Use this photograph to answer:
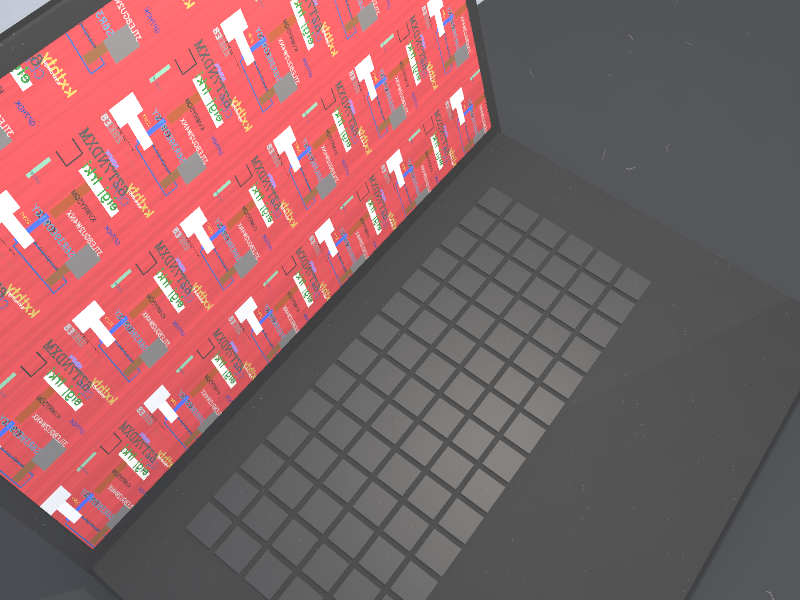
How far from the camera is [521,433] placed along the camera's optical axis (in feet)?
1.346

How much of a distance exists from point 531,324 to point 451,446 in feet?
0.278

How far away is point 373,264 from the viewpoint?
18.09 inches

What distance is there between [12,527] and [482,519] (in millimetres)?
232

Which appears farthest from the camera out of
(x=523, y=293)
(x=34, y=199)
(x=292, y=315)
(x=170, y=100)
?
(x=523, y=293)

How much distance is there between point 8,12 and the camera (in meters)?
1.457

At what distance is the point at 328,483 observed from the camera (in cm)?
39.5

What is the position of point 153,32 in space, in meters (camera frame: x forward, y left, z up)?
(0.303, 0.094, 0.102)

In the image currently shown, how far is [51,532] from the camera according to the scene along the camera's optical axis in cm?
34.8

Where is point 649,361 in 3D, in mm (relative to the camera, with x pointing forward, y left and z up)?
(433, -136, -34)

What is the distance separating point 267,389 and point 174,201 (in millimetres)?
124

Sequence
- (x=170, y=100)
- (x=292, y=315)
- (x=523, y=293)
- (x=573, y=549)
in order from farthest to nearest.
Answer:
1. (x=523, y=293)
2. (x=292, y=315)
3. (x=573, y=549)
4. (x=170, y=100)

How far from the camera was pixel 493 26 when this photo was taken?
58.0cm

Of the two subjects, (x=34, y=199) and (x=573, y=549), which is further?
(x=573, y=549)

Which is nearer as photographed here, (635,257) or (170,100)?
(170,100)

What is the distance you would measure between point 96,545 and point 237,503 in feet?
0.217

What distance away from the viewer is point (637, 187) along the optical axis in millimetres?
508

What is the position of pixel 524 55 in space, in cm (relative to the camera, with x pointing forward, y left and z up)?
(56.5, -8.8, 17.4)

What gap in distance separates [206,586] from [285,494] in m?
0.055

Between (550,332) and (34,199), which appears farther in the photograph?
(550,332)

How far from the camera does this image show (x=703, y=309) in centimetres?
45.1

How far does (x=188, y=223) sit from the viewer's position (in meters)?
0.347

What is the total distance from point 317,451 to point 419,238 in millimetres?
142
